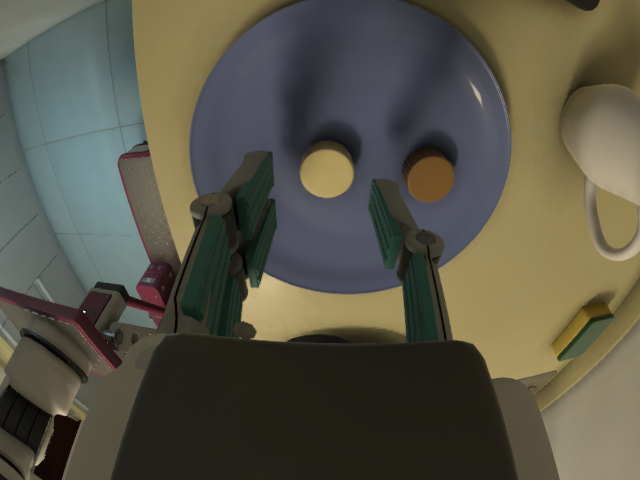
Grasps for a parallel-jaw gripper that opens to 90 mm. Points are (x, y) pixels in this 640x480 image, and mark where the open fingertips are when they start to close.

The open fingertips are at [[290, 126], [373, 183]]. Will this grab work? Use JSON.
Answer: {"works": true}

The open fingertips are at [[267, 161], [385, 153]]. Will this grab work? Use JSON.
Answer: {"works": true}

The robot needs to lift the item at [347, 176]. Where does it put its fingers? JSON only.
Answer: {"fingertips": [[283, 165], [371, 166]]}

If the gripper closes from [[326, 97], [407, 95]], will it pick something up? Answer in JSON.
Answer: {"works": false, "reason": "misses"}

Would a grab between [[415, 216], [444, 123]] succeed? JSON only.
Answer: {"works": true}

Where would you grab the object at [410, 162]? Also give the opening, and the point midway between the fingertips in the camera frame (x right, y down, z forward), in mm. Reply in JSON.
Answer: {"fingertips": [[391, 195], [458, 147]], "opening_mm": 53, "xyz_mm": [66, -43, 169]}

